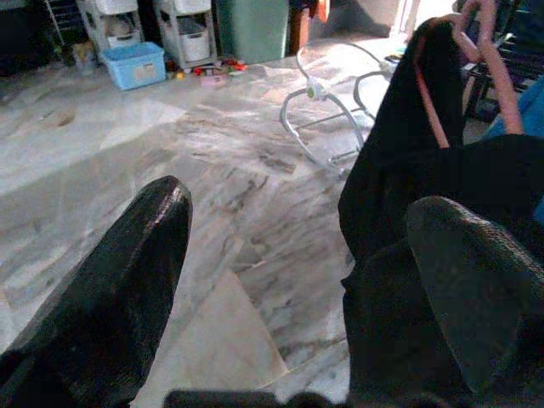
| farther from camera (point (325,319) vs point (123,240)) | point (325,319) |
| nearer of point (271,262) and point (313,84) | point (271,262) |
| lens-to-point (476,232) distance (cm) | 7.4 |
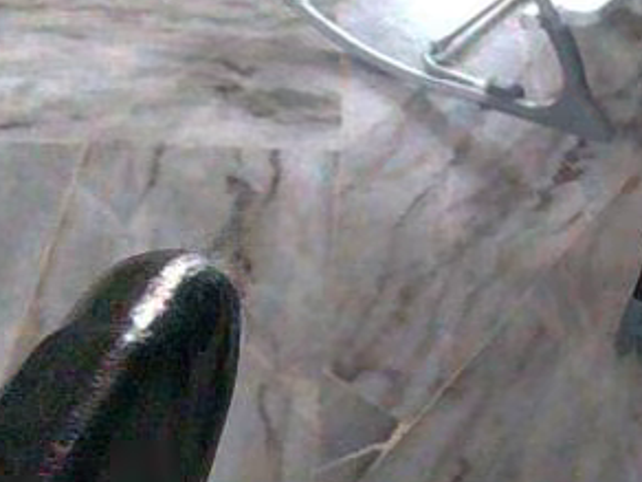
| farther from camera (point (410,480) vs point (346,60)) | point (346,60) |
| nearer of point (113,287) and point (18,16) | point (113,287) |
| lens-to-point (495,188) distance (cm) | 104.7 |
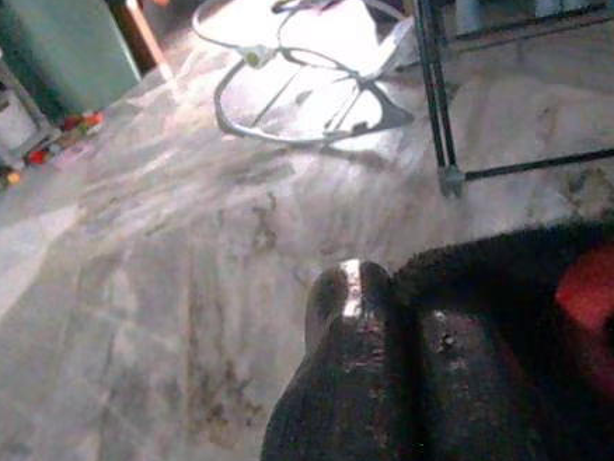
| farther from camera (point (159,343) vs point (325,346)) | point (159,343) |
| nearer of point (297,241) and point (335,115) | point (297,241) |
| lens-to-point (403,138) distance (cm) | 147.4 |
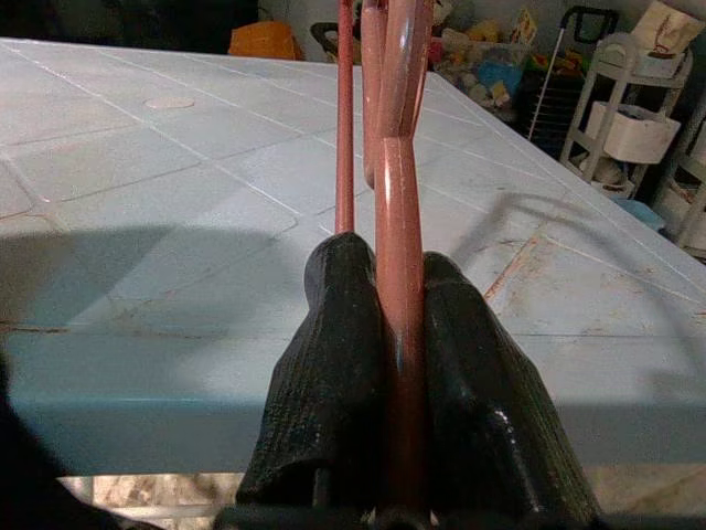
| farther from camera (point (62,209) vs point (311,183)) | point (311,183) |
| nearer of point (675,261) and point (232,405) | point (232,405) |
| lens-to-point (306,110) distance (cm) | 48.4 |
